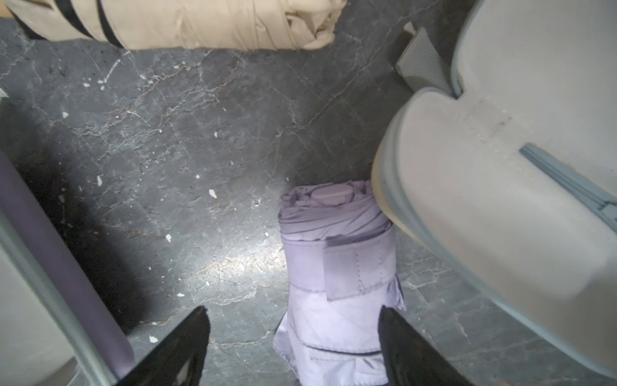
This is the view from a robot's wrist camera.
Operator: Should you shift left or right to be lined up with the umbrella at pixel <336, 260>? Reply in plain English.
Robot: The umbrella at pixel <336, 260>? right.
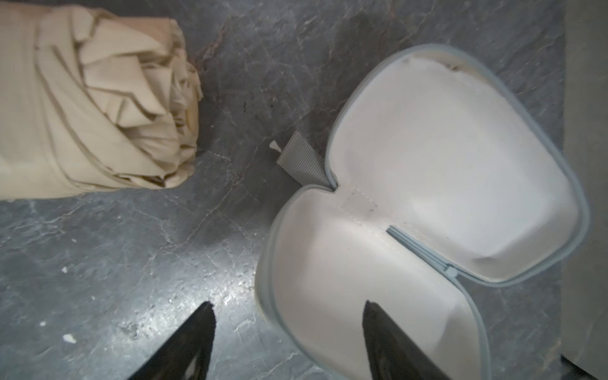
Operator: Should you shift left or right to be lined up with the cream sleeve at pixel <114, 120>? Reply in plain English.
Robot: The cream sleeve at pixel <114, 120>? left.
